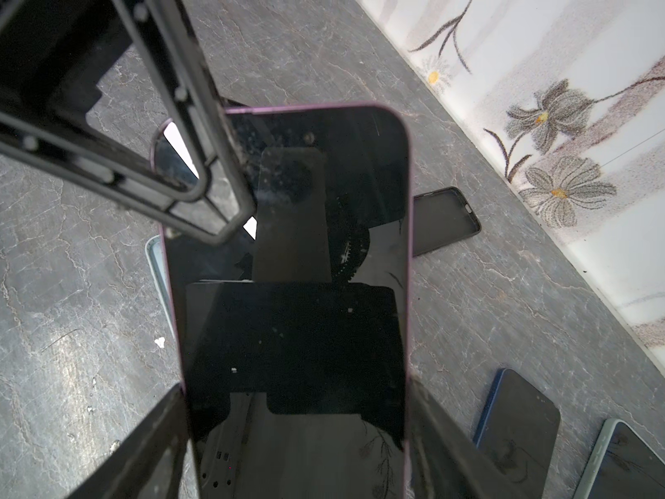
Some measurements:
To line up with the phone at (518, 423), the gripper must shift right.
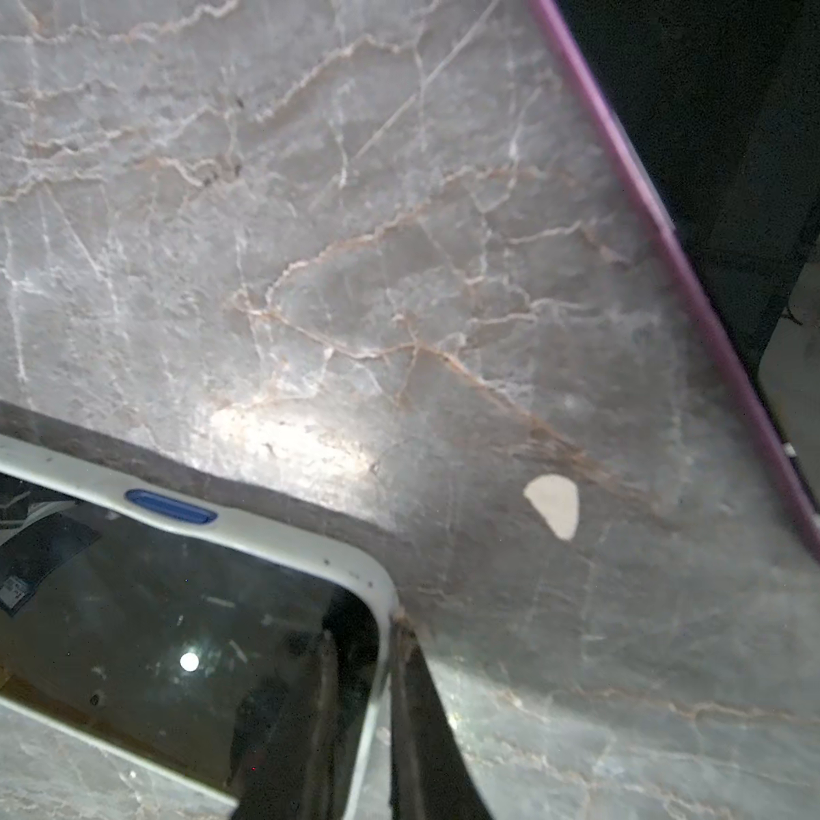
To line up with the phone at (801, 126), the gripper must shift right.
